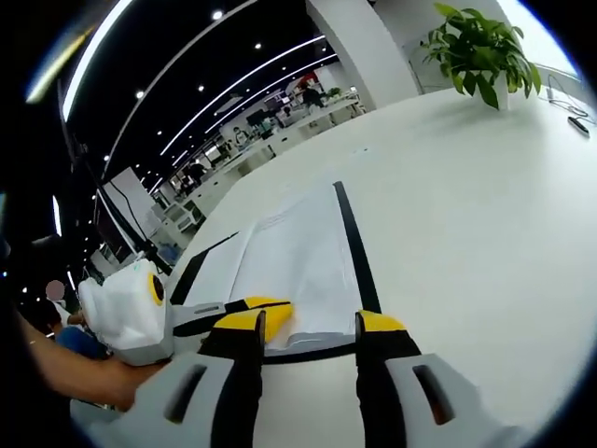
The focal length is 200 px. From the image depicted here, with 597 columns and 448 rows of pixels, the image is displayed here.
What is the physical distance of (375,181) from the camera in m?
0.323

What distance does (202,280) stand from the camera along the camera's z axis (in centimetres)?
37.6

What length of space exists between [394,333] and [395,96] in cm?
290.2

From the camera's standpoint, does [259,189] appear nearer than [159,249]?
Yes

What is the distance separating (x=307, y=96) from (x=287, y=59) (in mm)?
2430

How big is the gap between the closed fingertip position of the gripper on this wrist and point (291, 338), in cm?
5.7

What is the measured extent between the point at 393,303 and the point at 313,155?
1.981ft

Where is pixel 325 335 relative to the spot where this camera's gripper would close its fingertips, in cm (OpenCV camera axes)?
(1.2, 2.9, 2.4)

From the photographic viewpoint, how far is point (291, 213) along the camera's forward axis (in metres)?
0.368

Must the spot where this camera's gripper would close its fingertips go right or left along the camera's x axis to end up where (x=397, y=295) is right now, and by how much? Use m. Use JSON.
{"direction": "right", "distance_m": 0.079}

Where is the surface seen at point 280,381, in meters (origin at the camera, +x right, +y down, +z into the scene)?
(-0.025, 0.145, 0.144)

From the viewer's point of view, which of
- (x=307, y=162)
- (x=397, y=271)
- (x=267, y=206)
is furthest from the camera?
(x=307, y=162)

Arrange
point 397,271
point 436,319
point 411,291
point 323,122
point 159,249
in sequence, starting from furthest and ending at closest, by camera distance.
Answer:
point 323,122 > point 159,249 > point 397,271 > point 411,291 > point 436,319

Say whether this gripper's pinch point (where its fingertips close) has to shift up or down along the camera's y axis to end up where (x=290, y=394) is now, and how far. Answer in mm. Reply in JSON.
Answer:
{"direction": "down", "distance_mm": 86}

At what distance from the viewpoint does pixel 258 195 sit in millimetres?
625

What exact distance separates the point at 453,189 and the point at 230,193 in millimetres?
946

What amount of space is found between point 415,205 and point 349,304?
0.157 metres

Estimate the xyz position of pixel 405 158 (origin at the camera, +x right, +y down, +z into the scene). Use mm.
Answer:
(192, -136, 331)

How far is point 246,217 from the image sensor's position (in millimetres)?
518

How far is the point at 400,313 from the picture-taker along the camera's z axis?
14.4 centimetres

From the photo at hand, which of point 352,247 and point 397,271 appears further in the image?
point 352,247

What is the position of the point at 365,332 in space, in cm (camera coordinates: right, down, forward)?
(2.8, 5.0, 8.3)

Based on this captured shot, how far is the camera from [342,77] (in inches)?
194.85

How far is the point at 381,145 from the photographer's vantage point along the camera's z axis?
0.438 m

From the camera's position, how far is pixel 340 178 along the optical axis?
402 millimetres

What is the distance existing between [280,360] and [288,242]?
0.176m

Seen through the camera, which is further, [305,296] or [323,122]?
[323,122]
